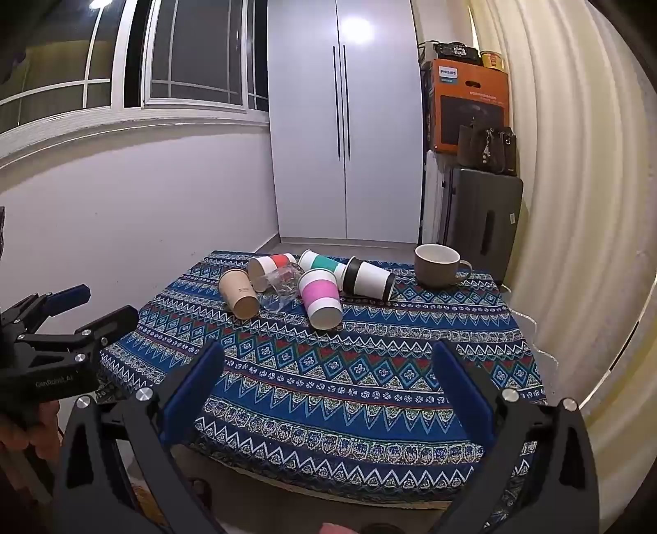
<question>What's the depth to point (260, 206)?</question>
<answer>157.8 centimetres</answer>
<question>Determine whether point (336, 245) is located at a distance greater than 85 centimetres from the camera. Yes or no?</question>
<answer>Yes</answer>
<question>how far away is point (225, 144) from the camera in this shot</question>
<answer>113.3 centimetres</answer>
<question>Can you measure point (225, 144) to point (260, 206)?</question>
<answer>51.8 centimetres</answer>
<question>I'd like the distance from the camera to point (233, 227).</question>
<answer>131.4 centimetres</answer>
